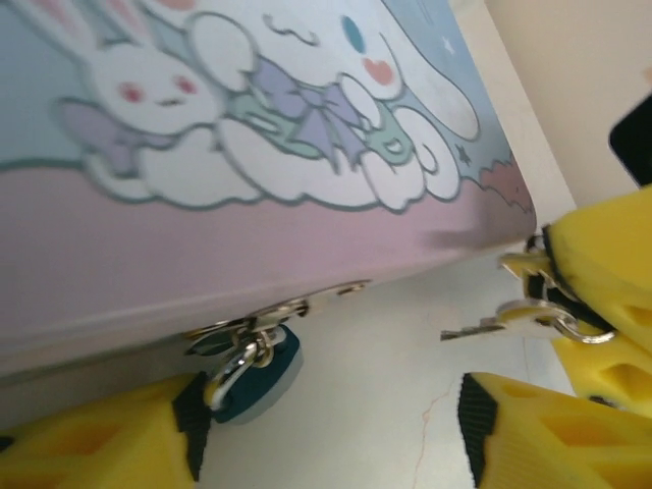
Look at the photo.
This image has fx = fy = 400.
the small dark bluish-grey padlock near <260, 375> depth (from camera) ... 9.7 cm
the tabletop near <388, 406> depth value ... 15.4 cm
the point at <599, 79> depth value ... 49.4 cm
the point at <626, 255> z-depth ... 6.6 cm
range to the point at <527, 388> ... 8.0 cm
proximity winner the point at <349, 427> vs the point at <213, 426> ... the point at <213, 426>
